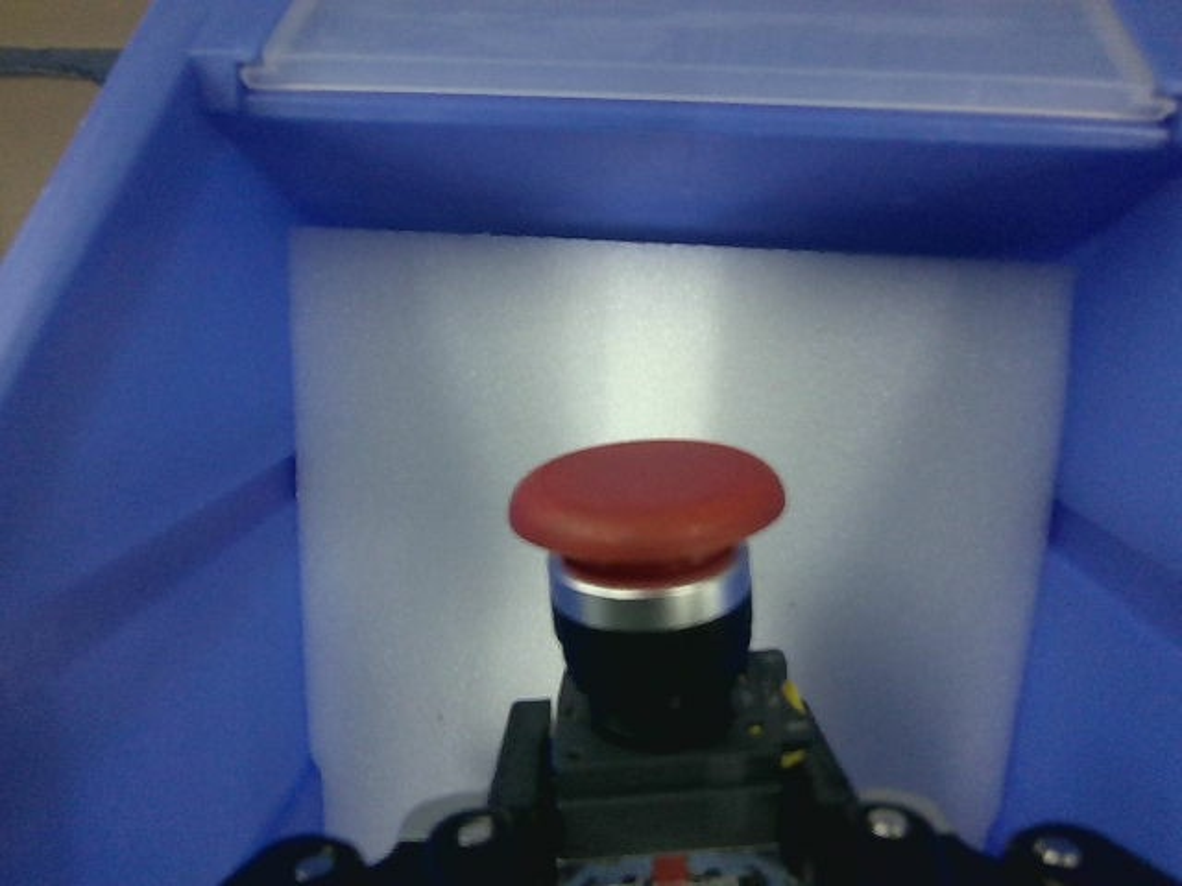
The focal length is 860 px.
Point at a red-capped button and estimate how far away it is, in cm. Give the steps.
Position in the image: (651, 508)
Edge pixels: (510, 521), (786, 496)
Span in pixels = √((786 − 510)² + (521 − 496)²) = 277 px
True span ≈ 4.6 cm
Distance = focal length × true span ÷ span in pixels = 860 × 4.6 ÷ 277 = 14.3 cm
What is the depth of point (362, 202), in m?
0.19
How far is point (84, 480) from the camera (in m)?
0.14
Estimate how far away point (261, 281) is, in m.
0.19
